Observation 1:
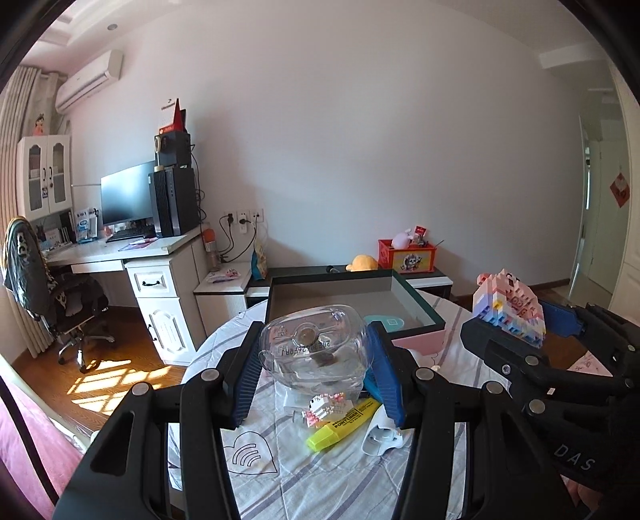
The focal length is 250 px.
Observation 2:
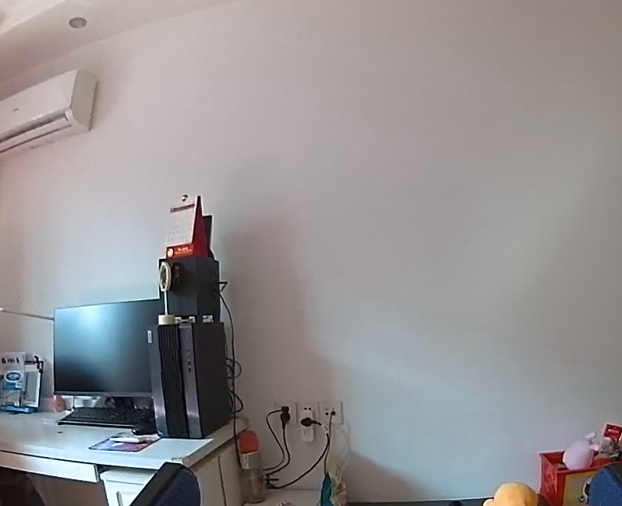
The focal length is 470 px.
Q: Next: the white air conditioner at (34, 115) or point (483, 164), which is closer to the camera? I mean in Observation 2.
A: Point (483, 164)
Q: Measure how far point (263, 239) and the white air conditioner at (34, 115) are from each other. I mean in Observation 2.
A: Approximately 4.6 ft
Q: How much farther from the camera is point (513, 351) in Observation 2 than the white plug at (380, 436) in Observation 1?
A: 4.4 ft
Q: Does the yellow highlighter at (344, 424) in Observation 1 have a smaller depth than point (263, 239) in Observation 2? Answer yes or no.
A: Yes
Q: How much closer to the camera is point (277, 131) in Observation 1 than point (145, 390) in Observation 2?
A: 1.0 ft
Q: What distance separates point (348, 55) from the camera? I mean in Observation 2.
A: Approximately 6.1 ft
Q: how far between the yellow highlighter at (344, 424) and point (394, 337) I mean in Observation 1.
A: Approximately 0.5 ft
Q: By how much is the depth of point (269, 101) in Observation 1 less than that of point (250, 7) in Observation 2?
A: 2.5 ft
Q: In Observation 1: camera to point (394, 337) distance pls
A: Approximately 1.1 ft
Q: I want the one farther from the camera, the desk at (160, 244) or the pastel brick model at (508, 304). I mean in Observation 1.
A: The desk
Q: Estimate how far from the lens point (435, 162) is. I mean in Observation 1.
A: Approximately 4.7 ft
